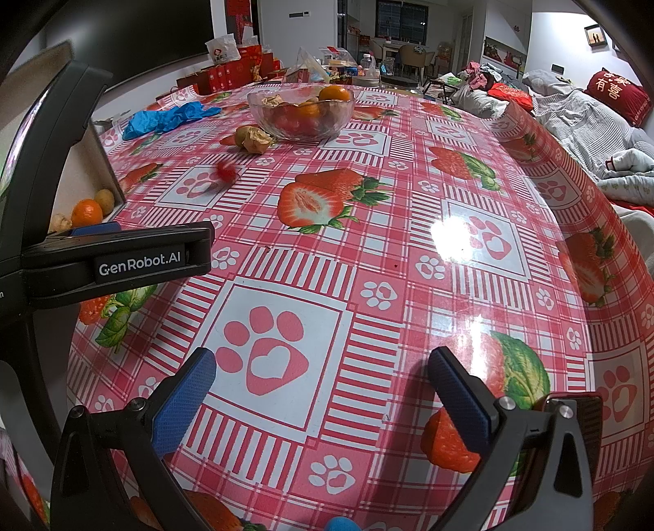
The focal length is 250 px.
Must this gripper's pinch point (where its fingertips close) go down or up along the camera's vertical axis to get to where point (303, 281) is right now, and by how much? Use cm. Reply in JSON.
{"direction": "up", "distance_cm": 3.5}

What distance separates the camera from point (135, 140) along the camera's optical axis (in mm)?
340

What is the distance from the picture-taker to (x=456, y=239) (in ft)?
0.524

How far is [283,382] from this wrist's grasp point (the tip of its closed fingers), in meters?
0.031

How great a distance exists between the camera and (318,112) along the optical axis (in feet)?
0.743

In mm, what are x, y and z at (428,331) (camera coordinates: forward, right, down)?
(121, 56, 27)

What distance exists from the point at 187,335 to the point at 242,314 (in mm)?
34

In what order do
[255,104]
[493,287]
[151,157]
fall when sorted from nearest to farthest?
[493,287]
[255,104]
[151,157]

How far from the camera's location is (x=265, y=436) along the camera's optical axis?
0.300 feet

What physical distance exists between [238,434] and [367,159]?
0.790 feet

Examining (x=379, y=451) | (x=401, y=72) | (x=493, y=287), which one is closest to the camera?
(x=379, y=451)

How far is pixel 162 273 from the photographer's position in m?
0.088

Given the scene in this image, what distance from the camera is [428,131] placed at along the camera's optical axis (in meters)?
0.287

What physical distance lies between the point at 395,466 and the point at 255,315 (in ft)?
0.331

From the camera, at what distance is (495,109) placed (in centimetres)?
106.6

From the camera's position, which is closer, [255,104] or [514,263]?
[514,263]

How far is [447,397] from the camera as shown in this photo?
0.272ft

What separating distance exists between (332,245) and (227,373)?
96mm

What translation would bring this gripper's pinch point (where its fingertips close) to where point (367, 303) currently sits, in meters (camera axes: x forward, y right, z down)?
(0.002, 0.024, -0.024)

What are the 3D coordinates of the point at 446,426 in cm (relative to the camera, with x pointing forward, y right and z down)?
(8.9, 5.7, 6.7)

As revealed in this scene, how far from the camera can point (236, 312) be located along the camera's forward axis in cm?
12.8

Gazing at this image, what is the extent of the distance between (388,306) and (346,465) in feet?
0.270

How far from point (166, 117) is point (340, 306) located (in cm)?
49.3

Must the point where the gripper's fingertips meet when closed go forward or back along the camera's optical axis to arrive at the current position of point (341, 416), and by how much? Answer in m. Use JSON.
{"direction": "back", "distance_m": 0.031}

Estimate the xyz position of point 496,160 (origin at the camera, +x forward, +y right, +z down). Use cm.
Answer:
(24.9, 23.6, -16.1)

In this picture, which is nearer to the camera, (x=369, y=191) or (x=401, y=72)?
(x=369, y=191)

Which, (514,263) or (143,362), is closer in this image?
(143,362)
